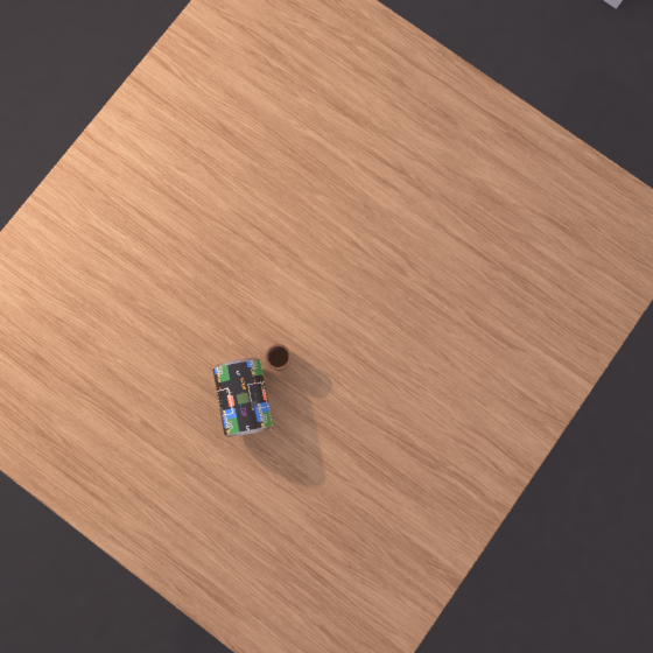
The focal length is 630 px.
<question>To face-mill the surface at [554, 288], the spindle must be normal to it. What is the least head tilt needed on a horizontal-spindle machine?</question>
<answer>90 degrees</answer>
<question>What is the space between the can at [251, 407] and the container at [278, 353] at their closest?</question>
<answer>0.009 m</answer>
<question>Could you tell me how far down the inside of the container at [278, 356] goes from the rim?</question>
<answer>0.042 m</answer>
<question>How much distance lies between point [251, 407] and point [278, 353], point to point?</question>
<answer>0.114 m</answer>
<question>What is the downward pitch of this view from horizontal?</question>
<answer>83 degrees</answer>
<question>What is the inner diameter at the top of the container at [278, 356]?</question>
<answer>0.032 m</answer>
